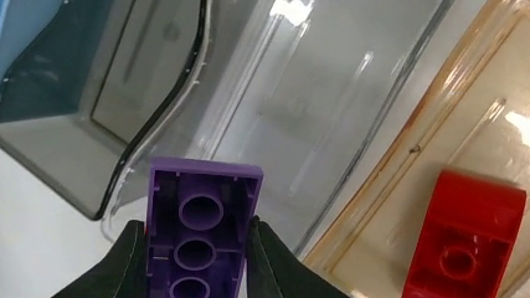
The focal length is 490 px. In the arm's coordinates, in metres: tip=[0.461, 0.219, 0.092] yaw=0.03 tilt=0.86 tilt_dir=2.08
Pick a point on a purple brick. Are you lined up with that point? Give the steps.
Purple brick: at (201, 203)
Spot straight below the gripper: (199, 230)
Error right in the picture ≈ 0.000 m
Error up in the picture ≈ 0.008 m
Picture right, in the arm's axes = (cos(yaw), sin(yaw)) = (cos(0.03), sin(0.03)) = (1.000, 0.030)
Picture up, in the arm's axes = (-sin(yaw), cos(yaw)) = (-0.030, 1.000)
Move = error right · picture right + error up · picture up = 0.000 · (1.000, 0.030) + 0.008 · (-0.030, 1.000) = (0.000, 0.008) m
New position = tip + move = (0.461, 0.219) + (0.000, 0.008) = (0.461, 0.227) m
Distance to move = √(0.000² + 0.008²) = 0.008 m
Lined up (within 0.02 m)? 0.008 < 0.02, so yes
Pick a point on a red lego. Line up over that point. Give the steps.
Red lego: at (474, 215)
Spot straight below the gripper: (199, 230)
Error right in the picture ≈ 0.076 m
Error up in the picture ≈ -0.005 m, after correcting for the viewing angle (in raw pixels, the point is above the landing spot)
Picture right, in the arm's axes = (cos(yaw), sin(yaw)) = (cos(0.03), sin(0.03)) = (1.000, 0.030)
Picture up, in the arm's axes = (-sin(yaw), cos(yaw)) = (-0.030, 1.000)
Move = error right · picture right + error up · picture up = 0.076 · (1.000, 0.030) + (-0.005) · (-0.030, 1.000) = (0.076, -0.003) m
New position = tip + move = (0.461, 0.219) + (0.076, -0.003) = (0.537, 0.216) m
Distance to move = √(0.076² + (-0.003)²) = 0.076 m
Lined up before the move (within 0.02 m)? 0.076 ≥ 0.02, so no
